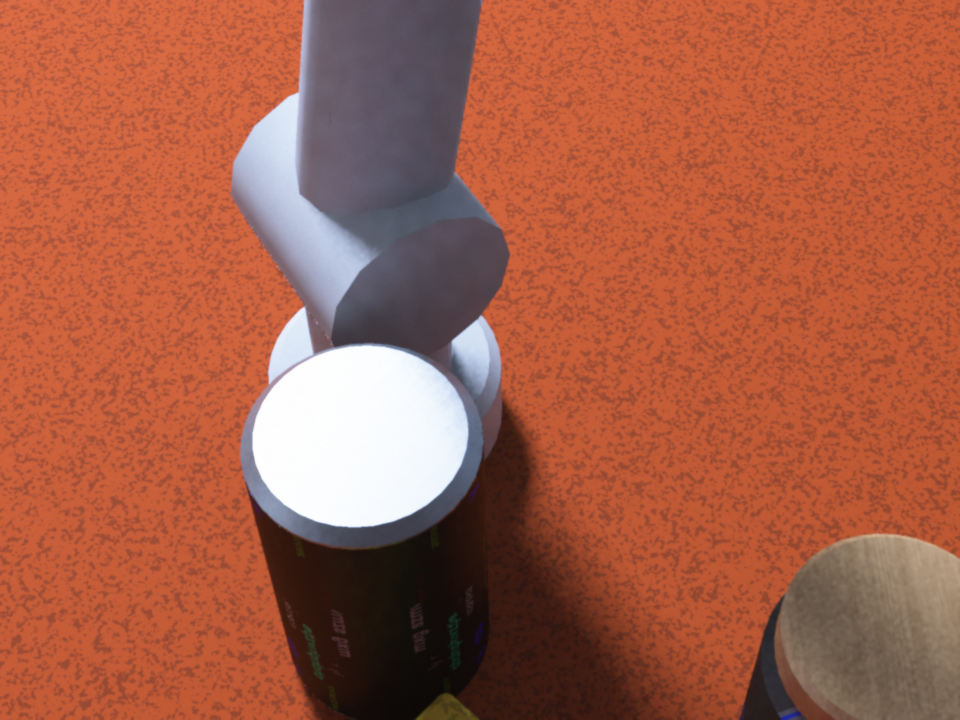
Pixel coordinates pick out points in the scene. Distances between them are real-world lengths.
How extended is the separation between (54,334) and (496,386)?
177mm

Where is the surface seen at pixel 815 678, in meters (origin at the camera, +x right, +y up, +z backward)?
(0.079, -0.075, -0.378)

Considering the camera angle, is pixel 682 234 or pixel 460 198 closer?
pixel 460 198

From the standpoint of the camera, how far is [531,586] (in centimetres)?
53.9

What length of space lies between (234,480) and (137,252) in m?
0.12

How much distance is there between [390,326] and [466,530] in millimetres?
74

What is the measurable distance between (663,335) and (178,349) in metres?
0.18

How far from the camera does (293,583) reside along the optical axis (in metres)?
0.45

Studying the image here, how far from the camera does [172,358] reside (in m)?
0.60

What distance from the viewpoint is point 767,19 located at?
0.70 metres

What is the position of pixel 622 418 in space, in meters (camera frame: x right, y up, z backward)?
(0.052, -0.021, -0.578)

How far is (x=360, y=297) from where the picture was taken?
46.0cm

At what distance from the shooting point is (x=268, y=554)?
44.9 centimetres

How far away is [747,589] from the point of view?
536mm

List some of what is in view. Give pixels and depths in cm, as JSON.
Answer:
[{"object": "can", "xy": [373, 526], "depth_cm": 41.3}]

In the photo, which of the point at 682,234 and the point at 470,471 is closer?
the point at 470,471

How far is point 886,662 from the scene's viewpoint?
0.38 meters

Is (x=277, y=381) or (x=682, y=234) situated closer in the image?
(x=277, y=381)
